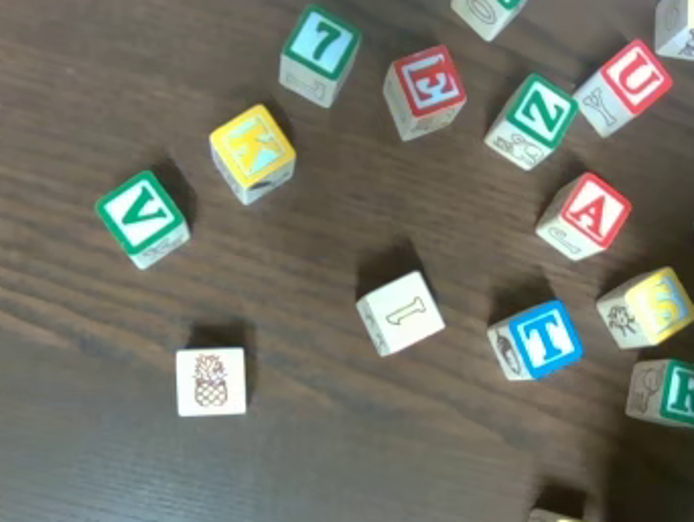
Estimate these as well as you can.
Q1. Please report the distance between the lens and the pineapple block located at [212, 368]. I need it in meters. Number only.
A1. 0.298

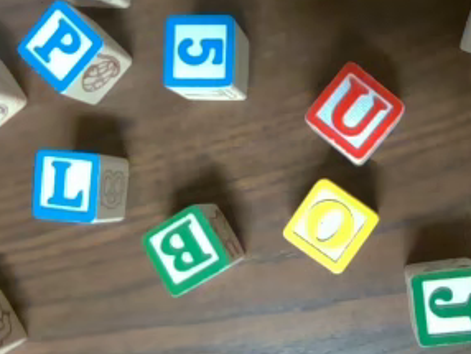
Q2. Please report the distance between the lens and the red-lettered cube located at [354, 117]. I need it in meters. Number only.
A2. 0.218

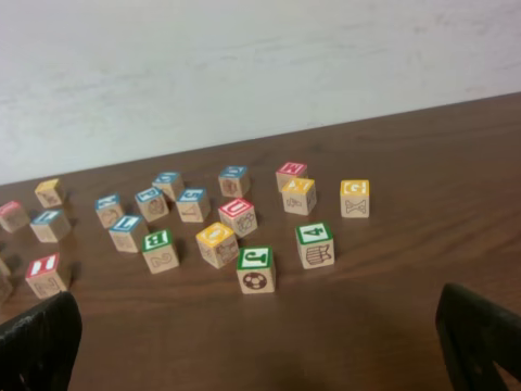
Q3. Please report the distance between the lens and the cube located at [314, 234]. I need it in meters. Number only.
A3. 0.331

